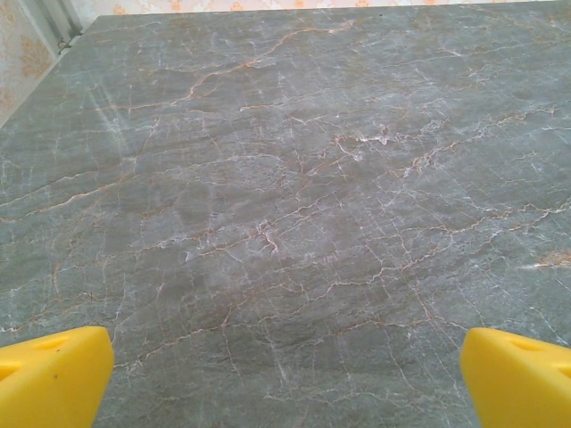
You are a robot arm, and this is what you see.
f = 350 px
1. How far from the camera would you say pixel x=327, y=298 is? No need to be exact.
About 17 cm from the camera.
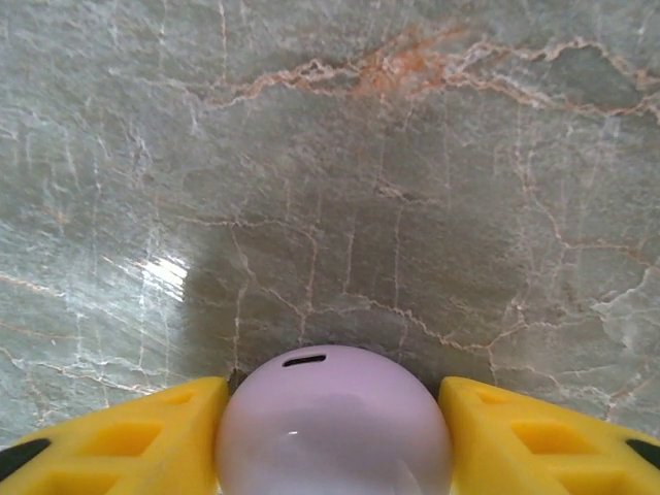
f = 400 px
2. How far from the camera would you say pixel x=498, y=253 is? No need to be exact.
About 8 cm from the camera.
